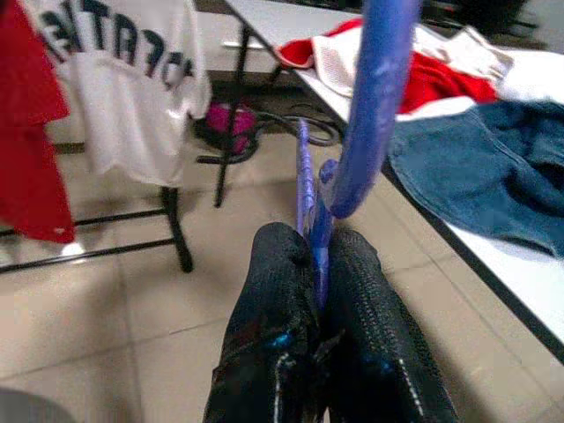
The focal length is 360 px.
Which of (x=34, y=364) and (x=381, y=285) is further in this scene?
(x=34, y=364)

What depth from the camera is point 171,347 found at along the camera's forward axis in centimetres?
85.4

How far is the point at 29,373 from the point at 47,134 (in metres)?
0.516

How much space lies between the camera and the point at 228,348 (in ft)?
0.198

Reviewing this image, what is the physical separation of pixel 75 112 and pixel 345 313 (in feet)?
3.023

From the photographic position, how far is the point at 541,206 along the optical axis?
1.368ft

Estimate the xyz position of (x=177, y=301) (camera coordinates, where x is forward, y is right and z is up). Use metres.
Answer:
(0.931, -0.264, -0.249)

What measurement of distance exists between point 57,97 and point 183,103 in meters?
0.221

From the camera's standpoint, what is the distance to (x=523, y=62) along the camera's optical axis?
0.530 m

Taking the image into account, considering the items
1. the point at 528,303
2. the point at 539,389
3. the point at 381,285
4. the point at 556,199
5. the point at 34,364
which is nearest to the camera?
the point at 381,285

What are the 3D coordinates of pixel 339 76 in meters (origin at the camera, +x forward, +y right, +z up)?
(0.583, 0.098, 0.211)

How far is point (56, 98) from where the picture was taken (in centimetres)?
63.0

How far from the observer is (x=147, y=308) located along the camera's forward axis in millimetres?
903

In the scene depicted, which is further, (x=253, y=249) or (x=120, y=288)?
(x=120, y=288)

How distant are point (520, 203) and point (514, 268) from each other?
0.345ft

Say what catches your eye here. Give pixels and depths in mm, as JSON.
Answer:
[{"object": "white lettered shirt", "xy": [131, 78], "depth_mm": 747}, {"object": "red garment", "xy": [31, 133], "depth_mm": 659}]

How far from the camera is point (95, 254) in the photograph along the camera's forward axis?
0.976 m

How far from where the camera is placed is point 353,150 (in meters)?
0.053
